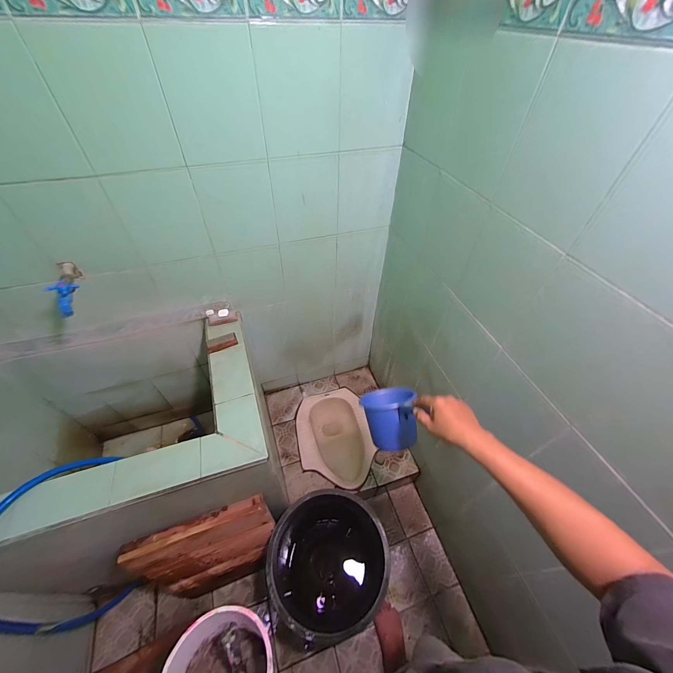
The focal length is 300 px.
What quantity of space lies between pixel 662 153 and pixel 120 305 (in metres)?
1.248

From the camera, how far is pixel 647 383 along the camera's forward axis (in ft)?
1.488

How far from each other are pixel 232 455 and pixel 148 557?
429 mm

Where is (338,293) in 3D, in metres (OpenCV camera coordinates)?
(0.007, -0.179, 1.232)

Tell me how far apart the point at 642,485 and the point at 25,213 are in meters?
1.371

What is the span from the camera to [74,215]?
0.727 metres

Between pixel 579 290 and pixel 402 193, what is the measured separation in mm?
638

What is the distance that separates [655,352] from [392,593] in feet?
4.523

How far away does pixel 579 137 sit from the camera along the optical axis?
0.461m

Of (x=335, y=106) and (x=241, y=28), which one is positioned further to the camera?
(x=335, y=106)

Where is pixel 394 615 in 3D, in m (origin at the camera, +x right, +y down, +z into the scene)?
(0.232, 1.118, 1.194)

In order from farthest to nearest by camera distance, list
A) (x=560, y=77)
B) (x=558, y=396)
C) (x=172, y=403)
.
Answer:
(x=172, y=403) > (x=558, y=396) > (x=560, y=77)

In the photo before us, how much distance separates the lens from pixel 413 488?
4.846 ft

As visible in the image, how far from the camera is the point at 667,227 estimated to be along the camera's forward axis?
15.20 inches

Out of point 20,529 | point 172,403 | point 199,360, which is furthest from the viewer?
point 172,403

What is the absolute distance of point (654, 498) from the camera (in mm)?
475

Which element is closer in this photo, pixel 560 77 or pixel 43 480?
pixel 560 77

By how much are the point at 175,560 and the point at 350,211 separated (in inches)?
48.57

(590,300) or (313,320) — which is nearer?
(590,300)

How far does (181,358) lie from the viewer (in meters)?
1.226

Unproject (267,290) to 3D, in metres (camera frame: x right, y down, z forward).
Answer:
(-0.255, -0.169, 1.098)

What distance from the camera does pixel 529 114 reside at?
20.65 inches

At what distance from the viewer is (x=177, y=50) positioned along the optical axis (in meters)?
0.615
